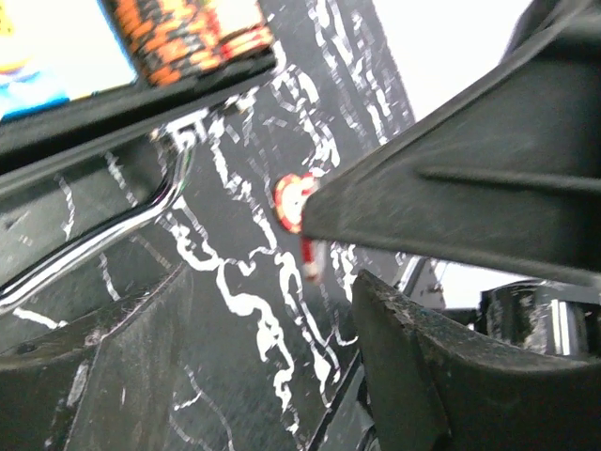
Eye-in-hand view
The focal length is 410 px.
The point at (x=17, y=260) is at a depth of 14.4 centimeters.
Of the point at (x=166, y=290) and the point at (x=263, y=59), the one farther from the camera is the point at (x=263, y=59).
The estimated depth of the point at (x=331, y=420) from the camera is 28.2 centimeters.
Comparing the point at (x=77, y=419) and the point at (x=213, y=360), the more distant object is the point at (x=213, y=360).
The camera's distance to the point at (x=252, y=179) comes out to 25.7 centimeters.
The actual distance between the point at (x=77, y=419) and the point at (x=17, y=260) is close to 11.1 centimeters.
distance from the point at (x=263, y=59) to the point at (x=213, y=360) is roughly 16.3 centimeters
